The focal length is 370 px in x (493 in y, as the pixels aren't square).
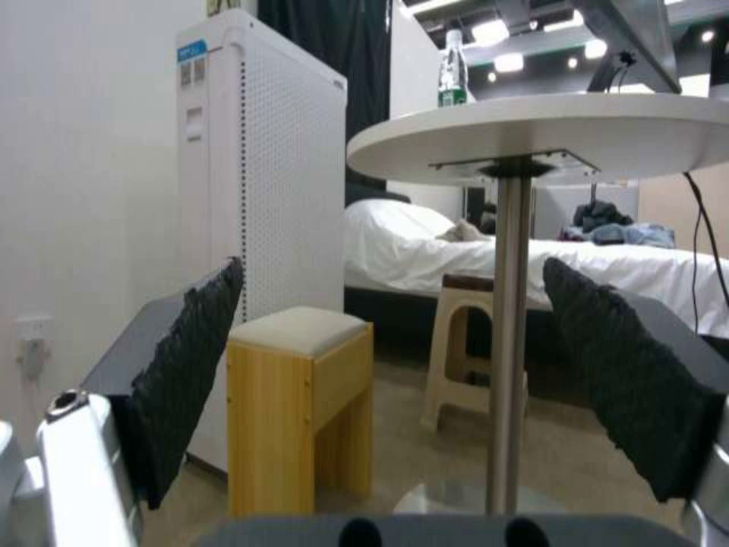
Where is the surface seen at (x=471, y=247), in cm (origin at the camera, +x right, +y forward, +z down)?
(54.9, 192.8, -10.2)

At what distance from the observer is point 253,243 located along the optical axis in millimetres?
1066

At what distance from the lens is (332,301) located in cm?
143.0

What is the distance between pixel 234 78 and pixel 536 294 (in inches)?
54.06

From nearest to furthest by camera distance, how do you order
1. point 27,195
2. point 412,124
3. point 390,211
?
point 412,124 → point 27,195 → point 390,211

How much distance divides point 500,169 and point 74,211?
4.350 feet

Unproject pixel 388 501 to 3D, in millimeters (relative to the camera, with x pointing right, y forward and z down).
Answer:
(68, 1105, 514)

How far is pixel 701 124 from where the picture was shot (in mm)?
470

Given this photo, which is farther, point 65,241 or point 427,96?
point 427,96

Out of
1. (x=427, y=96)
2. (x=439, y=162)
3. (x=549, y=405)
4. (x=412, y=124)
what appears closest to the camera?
(x=412, y=124)

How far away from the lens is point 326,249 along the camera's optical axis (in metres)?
1.379

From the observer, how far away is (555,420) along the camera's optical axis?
5.127 feet

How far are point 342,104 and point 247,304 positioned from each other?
70.6 centimetres

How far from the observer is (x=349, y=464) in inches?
44.54

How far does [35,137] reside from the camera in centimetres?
112.4

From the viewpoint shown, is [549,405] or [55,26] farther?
[549,405]

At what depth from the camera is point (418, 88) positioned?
381.7 cm

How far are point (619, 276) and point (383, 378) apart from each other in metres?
1.148

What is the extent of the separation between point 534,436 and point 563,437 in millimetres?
113

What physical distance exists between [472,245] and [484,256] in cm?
8.1

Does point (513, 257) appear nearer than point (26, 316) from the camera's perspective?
Yes

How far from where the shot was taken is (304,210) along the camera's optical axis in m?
1.252

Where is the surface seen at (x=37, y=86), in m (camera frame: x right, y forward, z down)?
(-1.004, 1.125, -0.429)
